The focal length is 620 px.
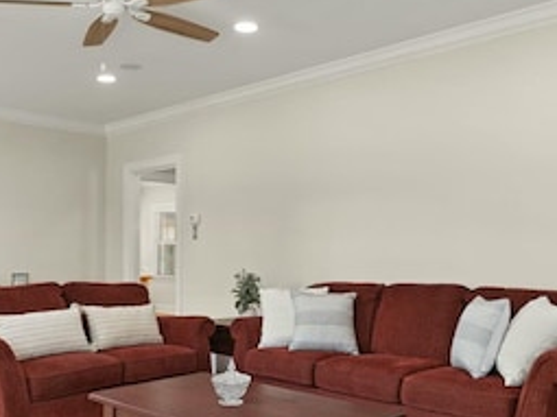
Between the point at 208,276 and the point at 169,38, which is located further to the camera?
the point at 208,276

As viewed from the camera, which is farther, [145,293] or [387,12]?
[145,293]

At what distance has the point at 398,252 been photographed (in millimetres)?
4513

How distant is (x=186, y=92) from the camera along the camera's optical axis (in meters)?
5.87

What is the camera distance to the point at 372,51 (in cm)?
466

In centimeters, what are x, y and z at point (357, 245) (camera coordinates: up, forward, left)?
(-30, 477, -61)

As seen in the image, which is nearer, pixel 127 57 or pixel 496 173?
pixel 496 173

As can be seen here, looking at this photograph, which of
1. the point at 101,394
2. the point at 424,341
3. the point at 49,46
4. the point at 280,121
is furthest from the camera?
the point at 280,121

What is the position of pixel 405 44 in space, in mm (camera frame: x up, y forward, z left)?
(1141, 4489, -897)

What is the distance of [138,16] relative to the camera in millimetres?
3349

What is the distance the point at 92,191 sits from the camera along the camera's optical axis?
719cm

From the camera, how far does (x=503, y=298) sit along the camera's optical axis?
3642 mm

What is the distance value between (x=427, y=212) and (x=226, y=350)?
185 cm

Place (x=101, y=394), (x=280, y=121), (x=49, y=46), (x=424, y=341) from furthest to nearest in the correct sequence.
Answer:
(x=280, y=121)
(x=49, y=46)
(x=424, y=341)
(x=101, y=394)

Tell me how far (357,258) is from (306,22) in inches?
69.7

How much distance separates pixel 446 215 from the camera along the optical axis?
4.27m

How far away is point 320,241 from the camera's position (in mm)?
5038

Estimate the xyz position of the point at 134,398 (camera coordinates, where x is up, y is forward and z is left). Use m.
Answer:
(-0.91, 2.87, 0.69)

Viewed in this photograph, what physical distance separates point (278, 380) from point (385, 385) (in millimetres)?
835

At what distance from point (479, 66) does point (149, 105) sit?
3431mm

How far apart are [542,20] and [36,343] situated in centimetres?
369

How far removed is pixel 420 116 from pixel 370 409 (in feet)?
7.87

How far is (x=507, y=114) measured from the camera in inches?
158
